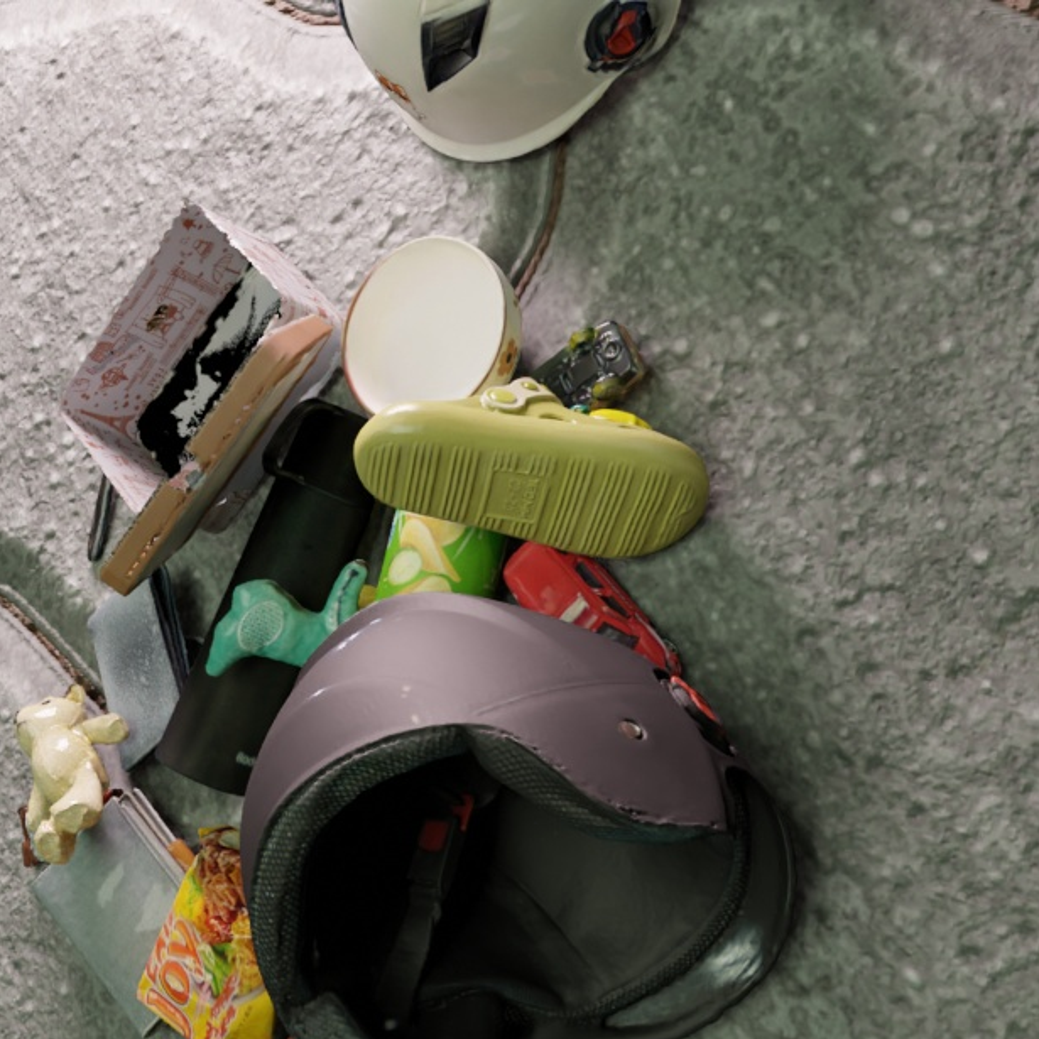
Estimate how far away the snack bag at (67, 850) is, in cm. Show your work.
Endpoints: (21, 862), (123, 790)
Actual size: about 8.7 cm
Apparent size = sqrt((123 - 21)^2 + (862 - 790)^2) = 125 px
Focal length: about 1550 px
Distance from the camera = focal length * actual size / apparent size = 1550 * 8.7 / 125 = 107.9 cm
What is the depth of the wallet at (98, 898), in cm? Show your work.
Endpoints: (41, 869), (159, 1022)
Actual size: about 12.7 cm
Apparent size = sqrt((159 - 41)^2 + (1022 - 869)^2) = 193 px
Distance from the camera = focal length * actual size / apparent size = 1550 * 12.7 / 193 = 102.0 cm
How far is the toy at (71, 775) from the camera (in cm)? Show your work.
Endpoints: (54, 696), (66, 863)
Actual size: about 11.1 cm
Apparent size = sqrt((66 - 54)^2 + (863 - 696)^2) = 167 px
Distance from the camera = focal length * actual size / apparent size = 1550 * 11.1 / 167 = 103.0 cm
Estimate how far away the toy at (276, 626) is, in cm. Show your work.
Endpoints: (204, 670), (365, 565)
Actual size: about 11.3 cm
Apparent size = sqrt((365 - 204)^2 + (670 - 565)^2) = 192 px
Distance from the camera = focal length * actual size / apparent size = 1550 * 11.3 / 192 = 91.2 cm
